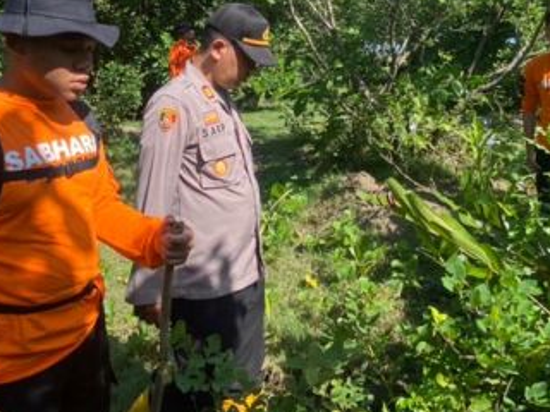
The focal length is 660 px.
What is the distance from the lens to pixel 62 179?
181 centimetres

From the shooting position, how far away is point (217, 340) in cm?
186

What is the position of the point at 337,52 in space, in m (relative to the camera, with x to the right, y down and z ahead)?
(0.55, -1.39, 5.89)

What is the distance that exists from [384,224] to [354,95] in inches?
52.9

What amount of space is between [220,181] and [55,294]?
912 mm

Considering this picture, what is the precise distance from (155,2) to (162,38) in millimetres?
834

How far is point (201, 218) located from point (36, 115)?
919mm

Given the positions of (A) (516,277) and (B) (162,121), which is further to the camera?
(B) (162,121)

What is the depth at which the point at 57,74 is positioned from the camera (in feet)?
5.73

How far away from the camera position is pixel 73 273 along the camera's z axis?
185 centimetres

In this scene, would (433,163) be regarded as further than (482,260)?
Yes

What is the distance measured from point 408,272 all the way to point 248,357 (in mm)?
767

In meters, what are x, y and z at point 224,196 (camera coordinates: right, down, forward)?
(-0.20, -0.04, 2.58)

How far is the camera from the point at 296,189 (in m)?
6.06

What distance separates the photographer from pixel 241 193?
8.66ft

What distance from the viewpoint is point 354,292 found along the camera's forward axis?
3653mm

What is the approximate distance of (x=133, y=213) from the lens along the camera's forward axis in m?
2.16

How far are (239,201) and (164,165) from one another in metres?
0.37

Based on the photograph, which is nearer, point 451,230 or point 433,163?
point 451,230

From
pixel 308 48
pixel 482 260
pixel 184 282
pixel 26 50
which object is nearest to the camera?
pixel 26 50

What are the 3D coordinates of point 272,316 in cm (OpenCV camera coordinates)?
(-2, 66, 404)

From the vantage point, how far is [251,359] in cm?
279

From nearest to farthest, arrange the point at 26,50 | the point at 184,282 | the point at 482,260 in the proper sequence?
1. the point at 26,50
2. the point at 482,260
3. the point at 184,282
